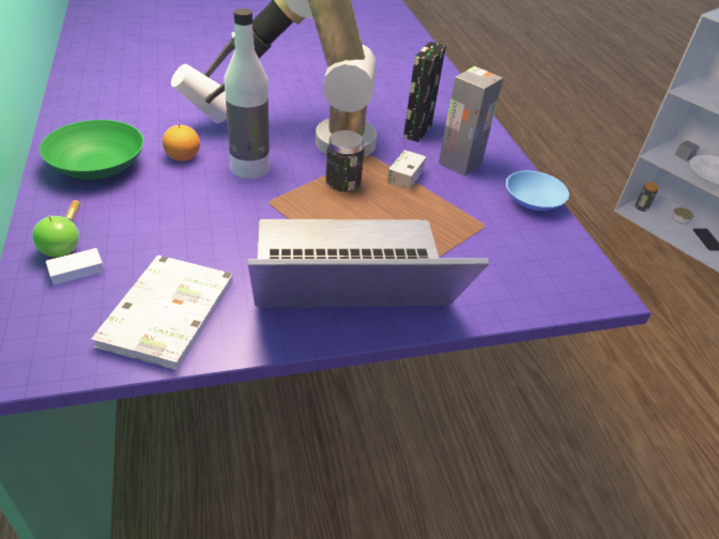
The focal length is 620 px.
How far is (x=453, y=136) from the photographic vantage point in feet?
3.981

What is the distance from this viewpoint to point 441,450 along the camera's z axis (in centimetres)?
180.3

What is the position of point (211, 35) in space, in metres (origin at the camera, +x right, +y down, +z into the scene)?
(-0.398, -0.629, 1.656)

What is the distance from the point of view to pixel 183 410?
1.835 m

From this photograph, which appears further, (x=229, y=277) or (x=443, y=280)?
(x=229, y=277)

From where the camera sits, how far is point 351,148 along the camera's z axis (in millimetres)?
1104

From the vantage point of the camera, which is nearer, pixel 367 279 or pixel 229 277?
pixel 367 279

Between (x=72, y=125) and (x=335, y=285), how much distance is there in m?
0.690

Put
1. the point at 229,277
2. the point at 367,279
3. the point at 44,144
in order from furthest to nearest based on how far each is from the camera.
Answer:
the point at 44,144 > the point at 229,277 > the point at 367,279

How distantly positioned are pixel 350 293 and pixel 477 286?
0.242 meters

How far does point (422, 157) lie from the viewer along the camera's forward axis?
1219mm

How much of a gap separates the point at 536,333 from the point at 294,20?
2.328 ft

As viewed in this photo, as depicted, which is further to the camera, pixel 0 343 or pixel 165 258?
pixel 165 258

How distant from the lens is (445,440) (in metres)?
1.830

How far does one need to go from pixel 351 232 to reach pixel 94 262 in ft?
1.356

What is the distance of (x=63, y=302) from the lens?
90.9cm

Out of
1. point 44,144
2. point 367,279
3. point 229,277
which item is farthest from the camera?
point 44,144

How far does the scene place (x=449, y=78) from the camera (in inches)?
62.13

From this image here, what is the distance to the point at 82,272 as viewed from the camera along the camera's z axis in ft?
3.090

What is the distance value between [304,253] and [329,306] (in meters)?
0.117

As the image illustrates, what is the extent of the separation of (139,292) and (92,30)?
3.423ft

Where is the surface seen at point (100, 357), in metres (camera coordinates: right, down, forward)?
(-0.354, 0.120, 0.839)

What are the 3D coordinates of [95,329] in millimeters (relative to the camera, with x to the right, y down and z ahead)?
(-375, 86, 875)
